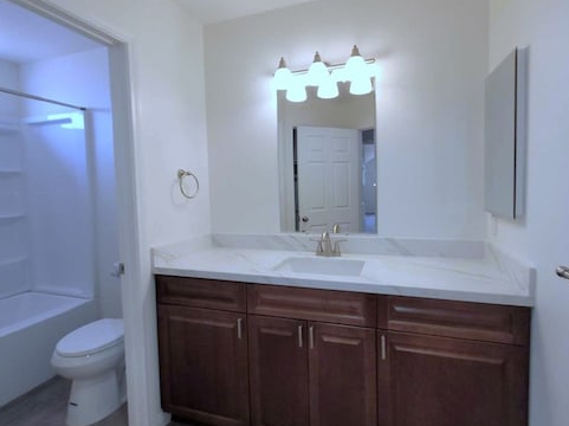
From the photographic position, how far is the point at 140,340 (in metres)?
1.74

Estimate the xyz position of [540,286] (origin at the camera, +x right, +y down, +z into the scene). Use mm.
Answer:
(888, 255, 1098)

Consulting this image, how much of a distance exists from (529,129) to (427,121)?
618 mm

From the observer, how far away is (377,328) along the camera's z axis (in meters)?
1.38

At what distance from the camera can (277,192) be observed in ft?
6.91

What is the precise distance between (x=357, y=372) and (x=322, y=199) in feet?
3.31

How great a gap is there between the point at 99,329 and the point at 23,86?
2.21 m

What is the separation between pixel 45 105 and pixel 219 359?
255cm

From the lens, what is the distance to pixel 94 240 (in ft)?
8.53

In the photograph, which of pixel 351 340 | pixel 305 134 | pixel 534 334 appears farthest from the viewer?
pixel 305 134

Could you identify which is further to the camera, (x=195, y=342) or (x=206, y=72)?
(x=206, y=72)

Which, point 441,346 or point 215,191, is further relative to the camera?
point 215,191

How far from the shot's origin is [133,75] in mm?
1606

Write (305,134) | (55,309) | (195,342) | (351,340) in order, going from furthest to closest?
(55,309), (305,134), (195,342), (351,340)

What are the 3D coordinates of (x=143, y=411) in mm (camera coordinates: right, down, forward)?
(-732, 1034, 1736)

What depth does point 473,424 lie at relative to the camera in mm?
1259

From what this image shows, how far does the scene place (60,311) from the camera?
2.41 m

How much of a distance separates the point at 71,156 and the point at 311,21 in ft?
7.07

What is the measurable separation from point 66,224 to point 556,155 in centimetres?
320

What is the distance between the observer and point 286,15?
1.97m

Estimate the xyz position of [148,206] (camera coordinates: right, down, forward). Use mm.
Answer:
(-719, -37, 1732)

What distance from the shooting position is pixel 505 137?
1.32 metres

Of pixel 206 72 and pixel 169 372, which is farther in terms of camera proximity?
pixel 206 72
